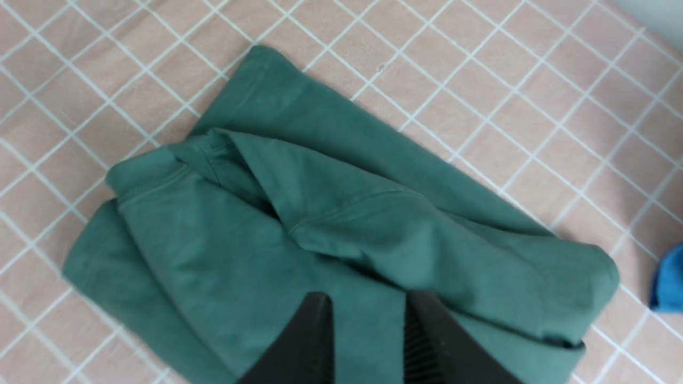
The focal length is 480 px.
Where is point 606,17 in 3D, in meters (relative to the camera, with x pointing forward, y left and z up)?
(0.426, -0.223, 0.160)

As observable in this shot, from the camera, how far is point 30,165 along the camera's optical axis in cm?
37.8

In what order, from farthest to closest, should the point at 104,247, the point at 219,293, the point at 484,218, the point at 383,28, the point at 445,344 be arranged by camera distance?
1. the point at 383,28
2. the point at 484,218
3. the point at 104,247
4. the point at 219,293
5. the point at 445,344

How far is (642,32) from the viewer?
1.390 ft

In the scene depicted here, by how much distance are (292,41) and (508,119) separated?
0.631 ft

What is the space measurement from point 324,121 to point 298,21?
0.100 meters

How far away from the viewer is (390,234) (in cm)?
32.7

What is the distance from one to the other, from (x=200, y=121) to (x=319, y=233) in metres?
0.139

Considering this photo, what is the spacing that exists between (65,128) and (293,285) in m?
0.227

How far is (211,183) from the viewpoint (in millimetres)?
356

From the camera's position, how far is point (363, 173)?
346mm

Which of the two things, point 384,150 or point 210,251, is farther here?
point 384,150

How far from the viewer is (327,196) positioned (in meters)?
0.346

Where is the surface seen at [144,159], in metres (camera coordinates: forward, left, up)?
(0.351, 0.150, 0.030)

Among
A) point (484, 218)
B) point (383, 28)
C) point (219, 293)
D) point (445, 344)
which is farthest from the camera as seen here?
point (383, 28)

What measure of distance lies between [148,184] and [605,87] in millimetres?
371

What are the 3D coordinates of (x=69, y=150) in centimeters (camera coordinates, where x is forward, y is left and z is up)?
(38.2, 22.2, 3.9)

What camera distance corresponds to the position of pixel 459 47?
1.359 feet

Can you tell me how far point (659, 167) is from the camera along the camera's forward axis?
15.55 inches

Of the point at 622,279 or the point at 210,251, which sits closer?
the point at 210,251

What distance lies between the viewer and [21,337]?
34.7 centimetres

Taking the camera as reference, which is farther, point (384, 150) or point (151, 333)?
point (384, 150)

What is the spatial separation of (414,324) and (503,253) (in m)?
0.253
